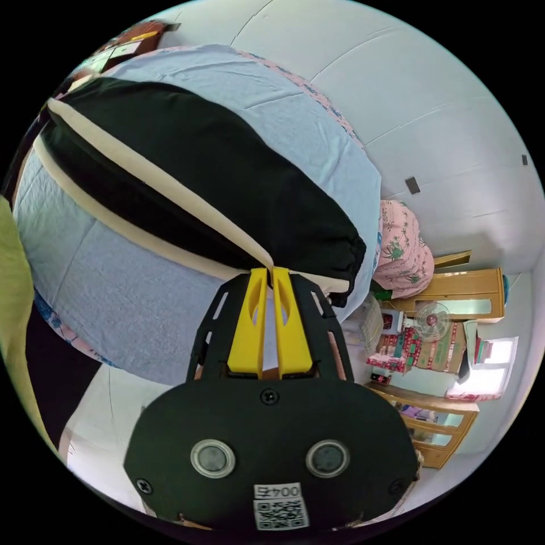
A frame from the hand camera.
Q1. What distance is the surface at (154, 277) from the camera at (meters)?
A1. 0.145

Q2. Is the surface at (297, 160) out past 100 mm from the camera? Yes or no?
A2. Yes

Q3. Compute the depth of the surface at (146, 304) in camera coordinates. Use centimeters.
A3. 13.7

